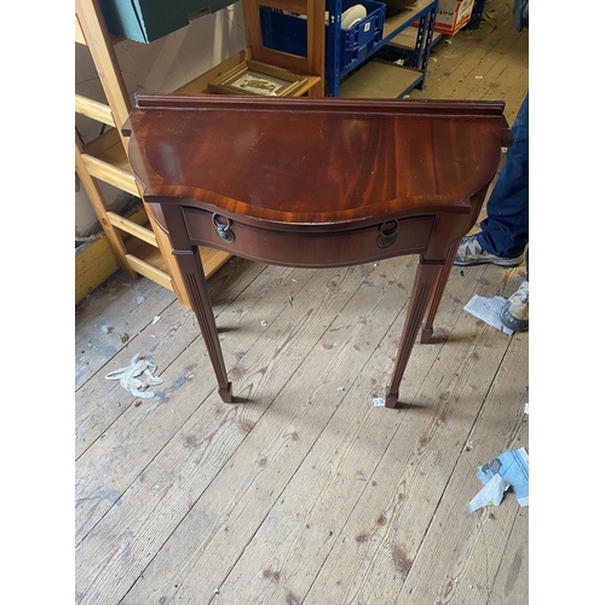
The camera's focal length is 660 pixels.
(1) What's the range from the camera to the mahogany hall table seen at (x=316, y=189)?
Solution: Close to 1.39 metres.
(2) Distance of the blue jeans seen at (x=511, y=197) from the lens?
Solution: 2.23 metres or so.
(3) I need to know which of the grey trainer shoe seen at (x=479, y=254) and the tapered table leg seen at (x=203, y=313) is farther from the camera.
Solution: That's the grey trainer shoe.
(4) Compute the depth of the table apron seen at (x=311, y=240) in camera coordinates.
Solution: The table apron seen at (x=311, y=240) sits about 1.40 metres away.
(5) Camera distance of the point at (x=380, y=140)?
Solution: Roughly 1.48 metres from the viewpoint.
(6) What distance separates the point at (x=288, y=131) from the camera?
Solution: It's 1.51 metres away.
(7) Distance of the point at (x=380, y=140) relative to the mahogany hall table seen at (x=316, y=189)?
Solution: My estimate is 0.21 metres.
(8) Checking: how far is the point at (x=186, y=508) from my camera right now?
Solution: About 1.84 metres from the camera.
